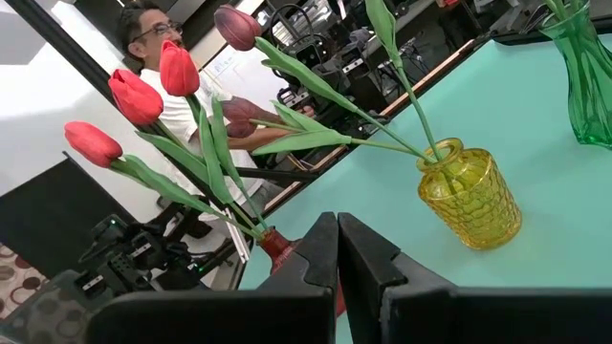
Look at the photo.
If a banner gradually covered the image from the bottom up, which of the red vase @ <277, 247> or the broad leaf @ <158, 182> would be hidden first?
The red vase.
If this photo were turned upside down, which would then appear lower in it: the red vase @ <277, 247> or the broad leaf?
The broad leaf.
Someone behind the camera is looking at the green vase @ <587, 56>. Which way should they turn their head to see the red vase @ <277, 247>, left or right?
Left.
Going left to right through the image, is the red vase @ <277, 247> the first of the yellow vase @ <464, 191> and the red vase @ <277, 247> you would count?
Yes.
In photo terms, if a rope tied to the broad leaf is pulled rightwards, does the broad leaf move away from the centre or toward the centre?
Toward the centre.
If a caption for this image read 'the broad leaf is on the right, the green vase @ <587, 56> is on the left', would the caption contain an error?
Yes.
